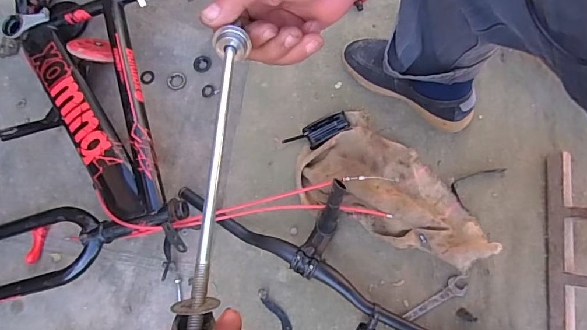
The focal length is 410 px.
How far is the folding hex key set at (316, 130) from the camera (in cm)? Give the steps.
Opposite edges: (284, 144), (342, 110)
True span: about 12.7 cm
Span in the image = sqrt((342 - 284)^2 + (144 - 110)^2) = 67 px
Depth = focal length * true span / span in the image = 410 * 12.7 / 67 = 77.7 cm
